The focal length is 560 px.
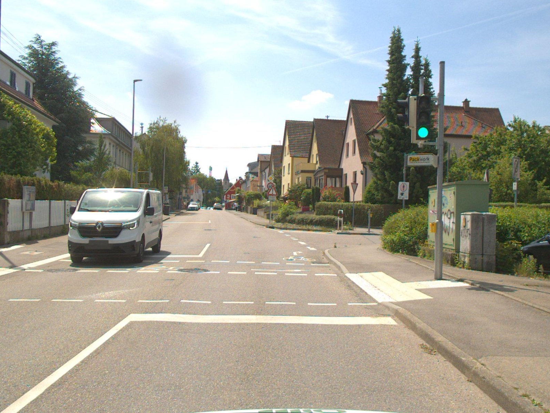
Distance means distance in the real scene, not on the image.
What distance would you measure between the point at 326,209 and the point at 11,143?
23107 millimetres

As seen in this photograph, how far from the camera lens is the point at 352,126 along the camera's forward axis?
169ft

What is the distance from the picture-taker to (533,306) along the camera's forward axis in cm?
816

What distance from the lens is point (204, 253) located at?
1875 cm

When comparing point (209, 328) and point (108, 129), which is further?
point (108, 129)

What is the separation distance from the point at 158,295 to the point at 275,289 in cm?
233

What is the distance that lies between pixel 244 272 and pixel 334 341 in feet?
23.5

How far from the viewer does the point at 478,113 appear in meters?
53.8

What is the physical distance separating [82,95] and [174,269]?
122ft

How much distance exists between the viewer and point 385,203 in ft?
123

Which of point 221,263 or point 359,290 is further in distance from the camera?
point 221,263

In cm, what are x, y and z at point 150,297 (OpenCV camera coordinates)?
(-217, 152, 969)

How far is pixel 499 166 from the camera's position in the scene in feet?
126

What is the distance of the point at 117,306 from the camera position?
8.90 metres

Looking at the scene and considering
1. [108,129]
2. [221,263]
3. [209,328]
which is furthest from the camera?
[108,129]

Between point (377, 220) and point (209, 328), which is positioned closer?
point (209, 328)

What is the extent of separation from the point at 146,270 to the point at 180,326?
22.4ft

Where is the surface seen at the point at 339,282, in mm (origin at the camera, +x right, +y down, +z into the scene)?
(1411, 1564, 12111)

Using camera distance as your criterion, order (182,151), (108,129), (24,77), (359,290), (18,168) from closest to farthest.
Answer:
(359,290)
(18,168)
(24,77)
(108,129)
(182,151)

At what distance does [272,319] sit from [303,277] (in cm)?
495

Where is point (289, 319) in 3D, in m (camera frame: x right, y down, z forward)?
(0.20, 1.54, 7.92)

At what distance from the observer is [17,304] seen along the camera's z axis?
9.03 m

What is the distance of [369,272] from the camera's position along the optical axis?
1335 cm
